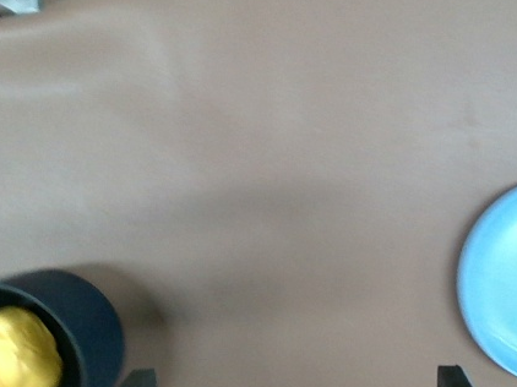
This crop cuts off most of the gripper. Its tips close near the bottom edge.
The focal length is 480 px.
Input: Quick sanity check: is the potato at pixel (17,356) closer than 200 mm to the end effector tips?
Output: No
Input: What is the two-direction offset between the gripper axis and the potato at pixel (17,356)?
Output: Shift 27.6 cm to the left and 11.6 cm down.
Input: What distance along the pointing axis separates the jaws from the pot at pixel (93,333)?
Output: About 25.6 cm along the axis.
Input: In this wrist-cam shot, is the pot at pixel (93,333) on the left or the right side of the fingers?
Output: left
